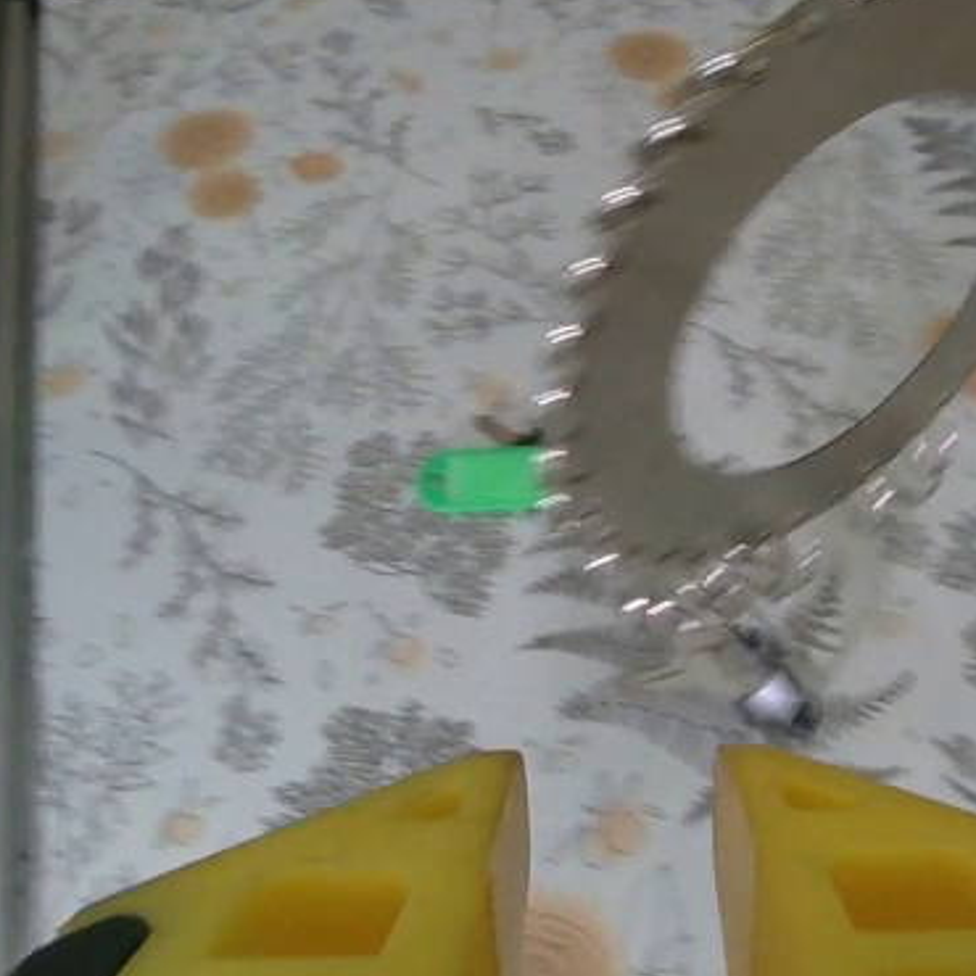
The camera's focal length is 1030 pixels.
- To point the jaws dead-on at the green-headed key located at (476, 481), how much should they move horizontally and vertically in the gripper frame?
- Left 4.2 cm / down 8.9 cm.
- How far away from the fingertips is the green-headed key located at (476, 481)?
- 24.0 cm.
